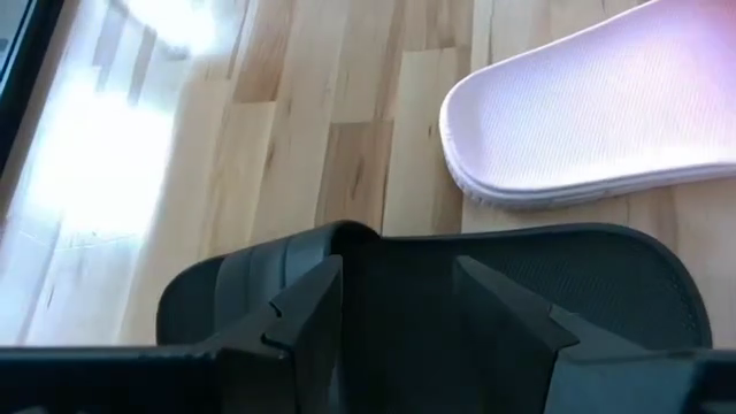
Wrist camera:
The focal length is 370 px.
Depth comparison of the surface at (84, 23) and the surface at (461, 181): the farther is the surface at (84, 23).
The Euclidean distance from the surface at (511, 60) to the surface at (84, 23) measures 0.42 meters.
Looking through the camera, the surface at (125, 151) is about 0.31 meters away.
